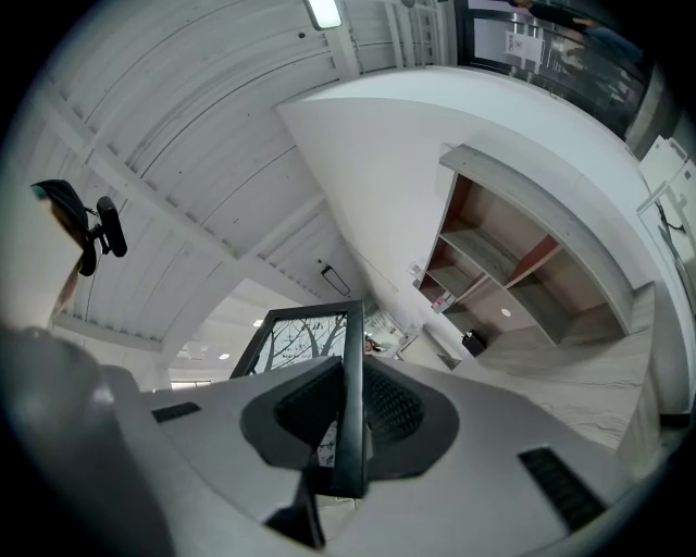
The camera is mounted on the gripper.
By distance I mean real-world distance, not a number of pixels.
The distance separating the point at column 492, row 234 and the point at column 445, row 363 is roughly 70.4 in.
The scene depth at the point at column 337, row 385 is 3.8 in.
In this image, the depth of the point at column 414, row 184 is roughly 23.7 in.
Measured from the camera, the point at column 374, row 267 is 83.0 in away.
